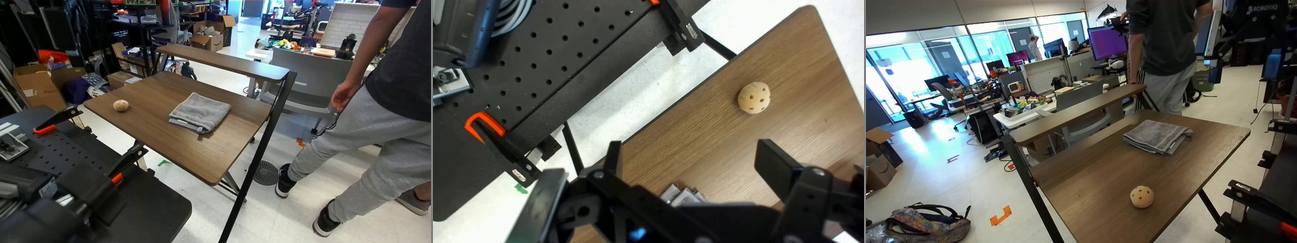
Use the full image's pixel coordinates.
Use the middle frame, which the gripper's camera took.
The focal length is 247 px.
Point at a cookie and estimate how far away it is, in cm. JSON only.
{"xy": [754, 98], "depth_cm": 38.6}
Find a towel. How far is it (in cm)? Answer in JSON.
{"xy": [683, 196], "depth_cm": 43.9}
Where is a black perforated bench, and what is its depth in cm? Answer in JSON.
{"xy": [534, 64], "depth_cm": 30.3}
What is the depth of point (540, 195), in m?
0.098
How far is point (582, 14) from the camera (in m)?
0.287
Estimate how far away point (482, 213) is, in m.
1.160
